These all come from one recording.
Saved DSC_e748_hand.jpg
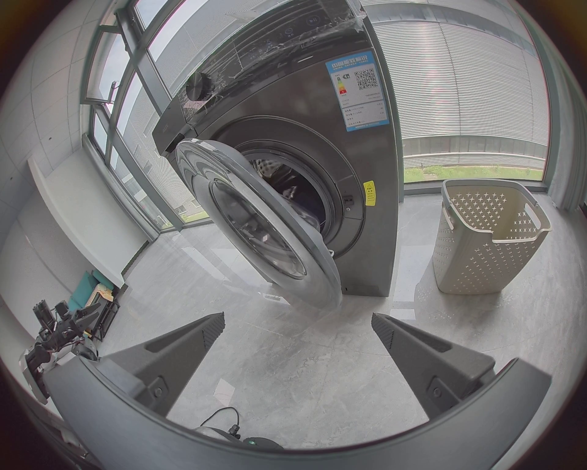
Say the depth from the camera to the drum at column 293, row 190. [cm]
The z-distance from the camera to the drum at column 293, row 190 is 38.1 centimeters.
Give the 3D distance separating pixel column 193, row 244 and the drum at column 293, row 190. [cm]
The real-world distance between pixel column 193, row 244 and the drum at column 293, row 190 is approximately 176.8 centimeters.
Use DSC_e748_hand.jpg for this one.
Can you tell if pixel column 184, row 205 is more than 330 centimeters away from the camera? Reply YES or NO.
NO.
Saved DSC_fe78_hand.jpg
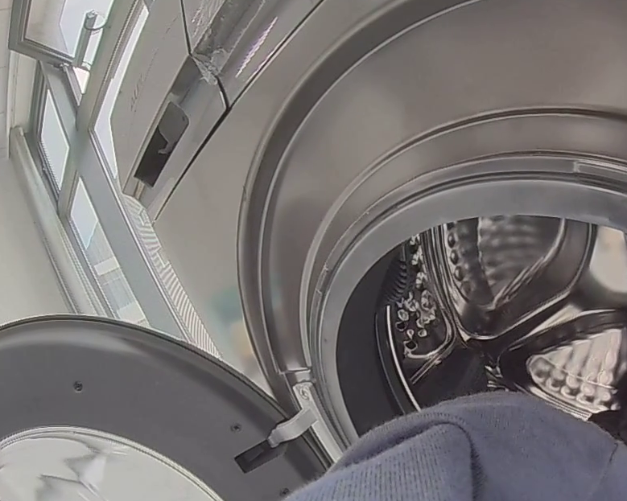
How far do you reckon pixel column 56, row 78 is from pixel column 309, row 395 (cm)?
From pixel column 56, row 78 to pixel column 309, row 395 it is 290.0 centimeters.
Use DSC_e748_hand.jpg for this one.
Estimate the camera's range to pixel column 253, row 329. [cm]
The picture puts pixel column 253, row 329 at a depth of 67.3 centimeters.
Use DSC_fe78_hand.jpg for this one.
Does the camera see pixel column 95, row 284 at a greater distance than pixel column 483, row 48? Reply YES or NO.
YES.
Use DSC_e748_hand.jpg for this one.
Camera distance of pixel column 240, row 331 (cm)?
From where the picture was taken, pixel column 240, row 331 is about 68.9 centimeters away.
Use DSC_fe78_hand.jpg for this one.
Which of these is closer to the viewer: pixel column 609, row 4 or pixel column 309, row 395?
Of pixel column 609, row 4 and pixel column 309, row 395, the shallower in depth is pixel column 609, row 4.
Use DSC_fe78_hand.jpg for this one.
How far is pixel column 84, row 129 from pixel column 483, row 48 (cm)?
Between pixel column 84, row 129 and pixel column 483, row 48, the distance is 280.7 centimeters.
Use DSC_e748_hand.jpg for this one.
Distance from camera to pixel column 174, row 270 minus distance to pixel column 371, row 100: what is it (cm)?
The distance from the camera to pixel column 174, row 270 exceeds that to pixel column 371, row 100 by 127.5 centimeters.
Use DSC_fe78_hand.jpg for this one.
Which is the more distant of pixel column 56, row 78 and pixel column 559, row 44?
Ranking pixel column 56, row 78 and pixel column 559, row 44 by depth, the farther comes out as pixel column 56, row 78.
